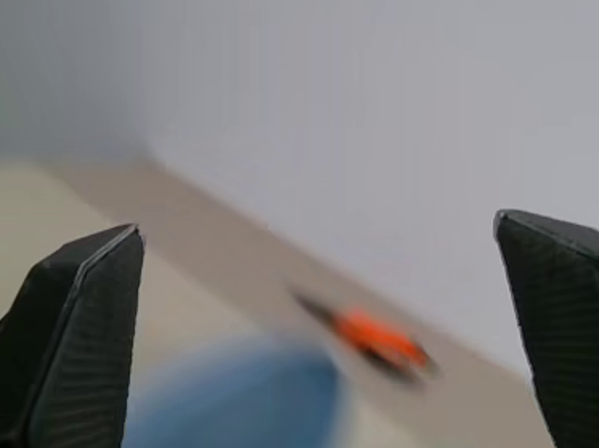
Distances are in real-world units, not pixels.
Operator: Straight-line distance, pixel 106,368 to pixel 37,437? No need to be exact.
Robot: 2 cm.
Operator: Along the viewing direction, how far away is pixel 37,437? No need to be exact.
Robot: 6 cm.
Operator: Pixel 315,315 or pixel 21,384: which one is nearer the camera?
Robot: Pixel 21,384.
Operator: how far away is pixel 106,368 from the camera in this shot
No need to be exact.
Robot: 8 cm.
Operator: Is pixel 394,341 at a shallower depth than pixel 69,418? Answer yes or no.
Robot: No.
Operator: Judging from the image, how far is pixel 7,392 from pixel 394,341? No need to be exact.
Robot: 59 cm.
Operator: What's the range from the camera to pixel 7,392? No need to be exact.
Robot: 6 cm.
